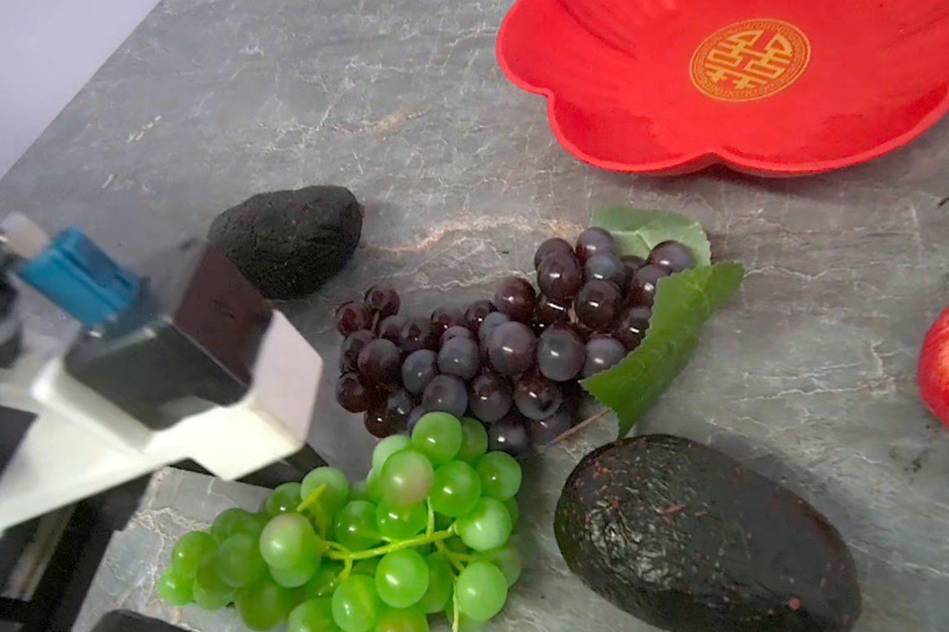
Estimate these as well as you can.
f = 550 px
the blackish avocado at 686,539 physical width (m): 0.051
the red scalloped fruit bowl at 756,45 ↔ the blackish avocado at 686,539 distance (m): 0.273
